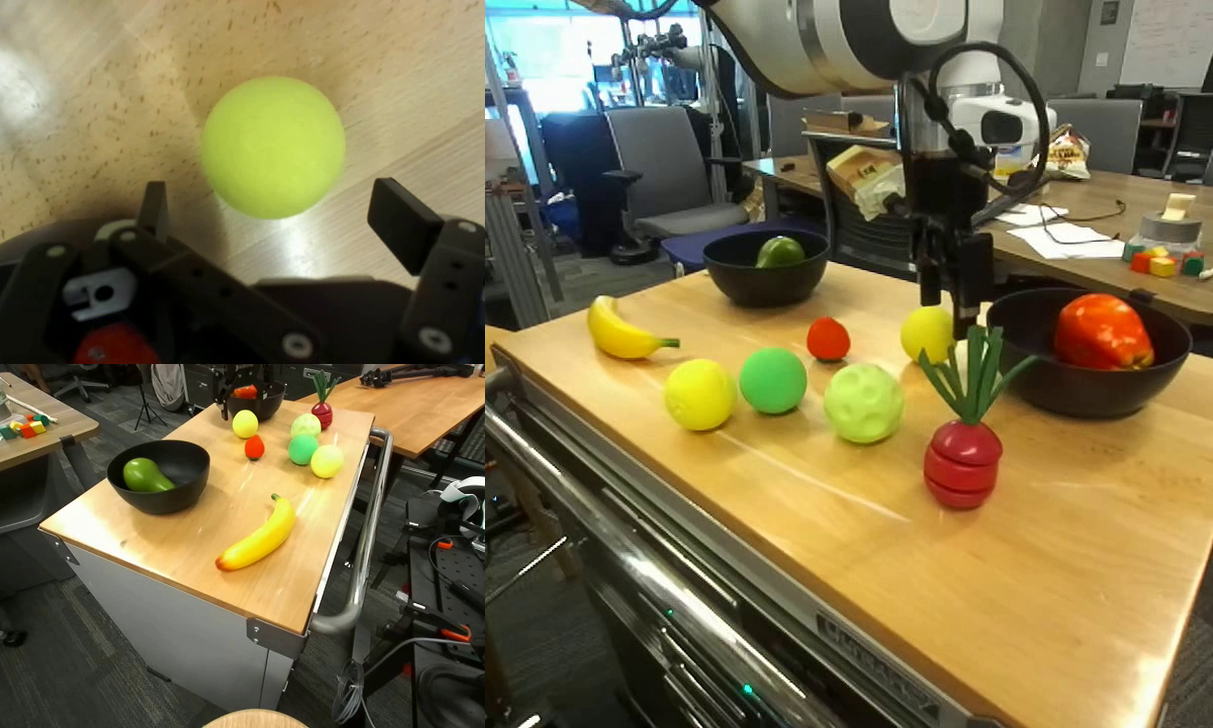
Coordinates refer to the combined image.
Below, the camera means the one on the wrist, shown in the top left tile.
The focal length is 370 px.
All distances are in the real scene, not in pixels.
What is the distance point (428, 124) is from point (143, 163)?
147 millimetres

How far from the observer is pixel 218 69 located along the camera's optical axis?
17.4cm

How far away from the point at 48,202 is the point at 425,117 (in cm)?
20.4

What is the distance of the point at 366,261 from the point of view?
231 millimetres

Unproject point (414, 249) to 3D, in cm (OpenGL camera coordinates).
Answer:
(5.9, -2.3, -13.1)

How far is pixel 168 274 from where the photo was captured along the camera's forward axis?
3.42 inches

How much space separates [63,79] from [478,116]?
20.5 cm

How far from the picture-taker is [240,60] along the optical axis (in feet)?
0.569

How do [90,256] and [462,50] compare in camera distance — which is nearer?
[90,256]

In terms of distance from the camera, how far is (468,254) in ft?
0.319

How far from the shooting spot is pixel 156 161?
19.3 cm

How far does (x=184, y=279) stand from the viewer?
0.084 meters

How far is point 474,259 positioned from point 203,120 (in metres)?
0.128

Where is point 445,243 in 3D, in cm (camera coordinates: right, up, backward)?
(5.5, -1.7, -10.5)

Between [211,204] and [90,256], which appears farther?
[211,204]

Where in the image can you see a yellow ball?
[273,147]

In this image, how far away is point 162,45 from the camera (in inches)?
6.60

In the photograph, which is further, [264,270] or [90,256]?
[264,270]
